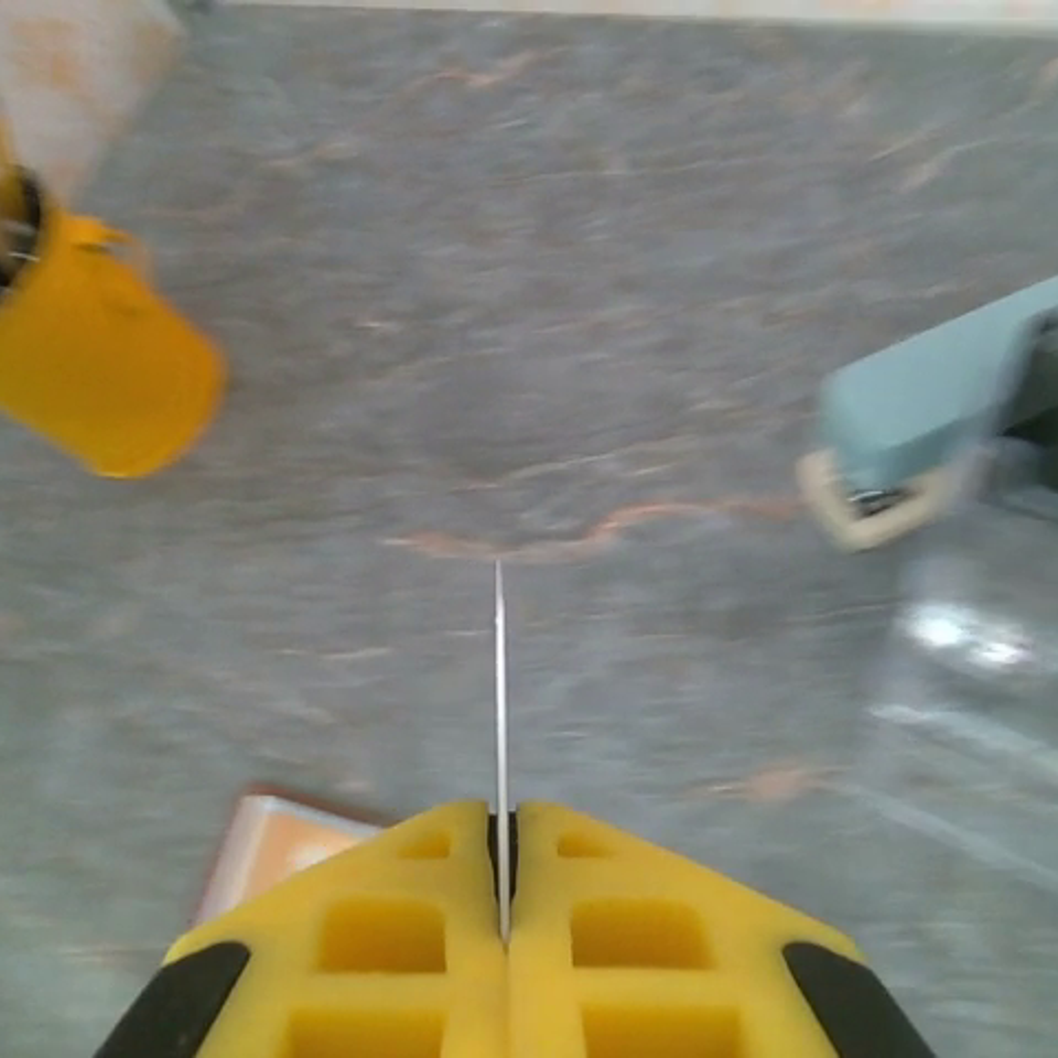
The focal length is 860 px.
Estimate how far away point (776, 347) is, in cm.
35.1
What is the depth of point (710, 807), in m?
0.290
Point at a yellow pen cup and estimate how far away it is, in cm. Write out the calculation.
Pixel: (78, 353)
Opposite edges: (18, 422), (149, 279)
Apparent size = sqrt((149 - 18)^2 + (422 - 279)^2) = 194 px
True size: about 9.0 cm
Depth = focal length * true size / apparent size = 860 * 9.0 / 194 = 39.9 cm
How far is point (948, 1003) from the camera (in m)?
0.247
